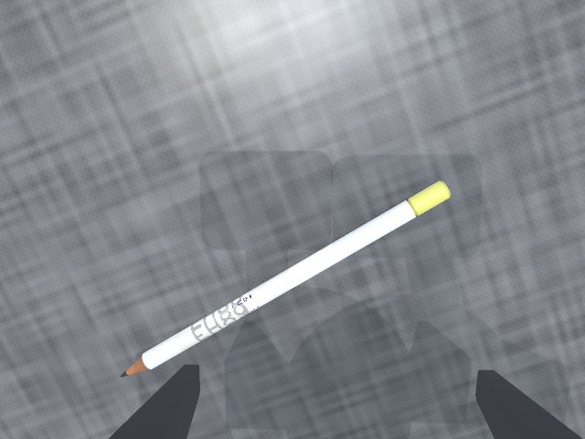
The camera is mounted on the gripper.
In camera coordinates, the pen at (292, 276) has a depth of 0.192 meters.
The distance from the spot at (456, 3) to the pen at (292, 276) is 0.113 meters.
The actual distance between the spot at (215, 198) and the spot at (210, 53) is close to 0.053 meters.
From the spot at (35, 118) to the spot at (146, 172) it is 0.045 meters.
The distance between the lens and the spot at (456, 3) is 0.175 meters.
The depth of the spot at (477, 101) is 0.183 meters.
